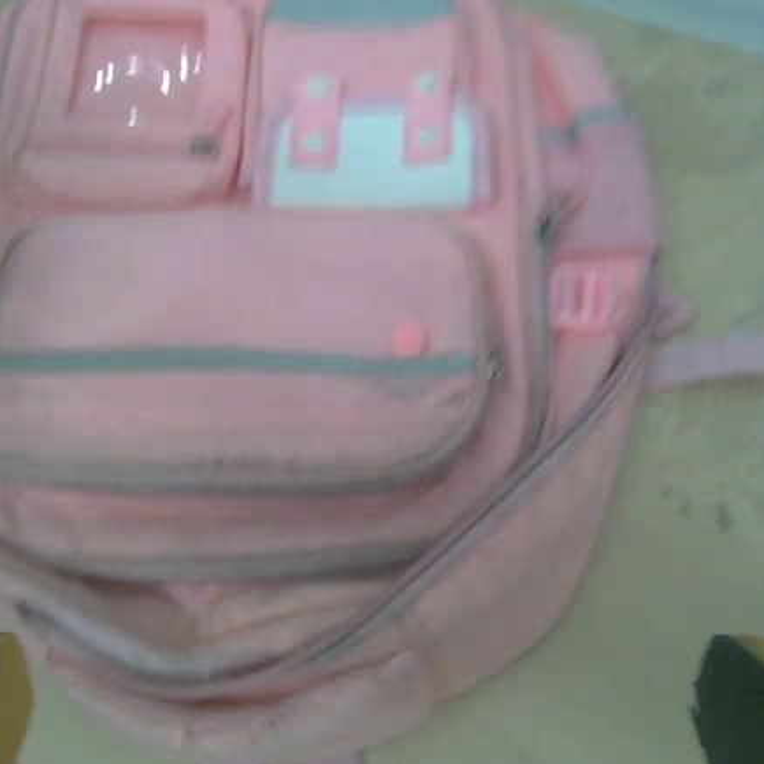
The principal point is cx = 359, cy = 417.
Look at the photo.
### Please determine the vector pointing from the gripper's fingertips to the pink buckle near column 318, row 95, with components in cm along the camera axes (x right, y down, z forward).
(-2.2, -20.3, 26.8)

